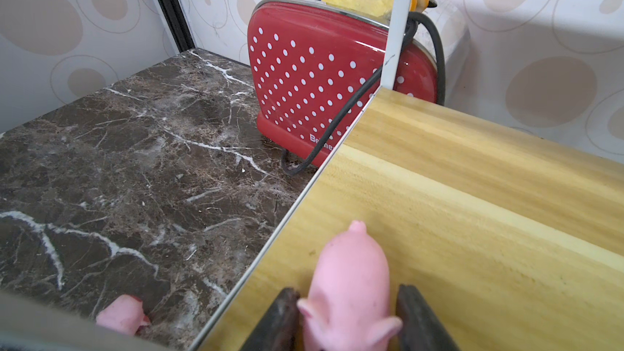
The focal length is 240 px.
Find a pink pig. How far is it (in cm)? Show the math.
Pixel: (350, 326)
Opposite edges: (299, 310), (389, 295)
Size in the image = √((389 - 299)² + (310 - 295)²) = 91 px
Physical size ≈ 3.1 cm
Distance from the camera = focal length · physical size / size in the image = 240 · 3.1 / 91 = 8.2 cm
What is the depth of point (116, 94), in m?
0.45
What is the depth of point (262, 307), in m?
0.10
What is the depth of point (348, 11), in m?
0.23
